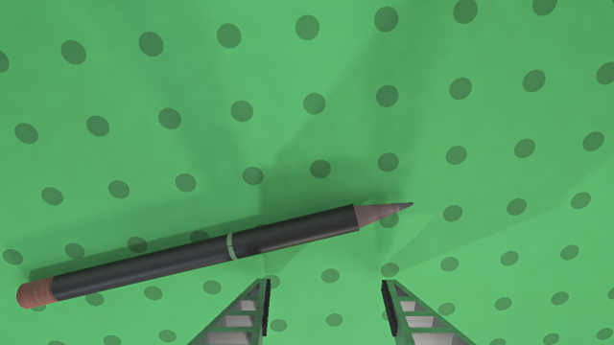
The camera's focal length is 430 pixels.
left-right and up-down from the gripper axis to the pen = Left by 40 millimeters, up by 17 millimeters.
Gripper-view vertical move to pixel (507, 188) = Up.
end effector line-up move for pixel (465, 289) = Right by 53 millimeters, down by 9 millimeters.
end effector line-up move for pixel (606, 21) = Right by 77 millimeters, up by 87 millimeters.
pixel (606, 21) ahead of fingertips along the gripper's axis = 6 millimeters.
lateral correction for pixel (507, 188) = Right by 60 millimeters.
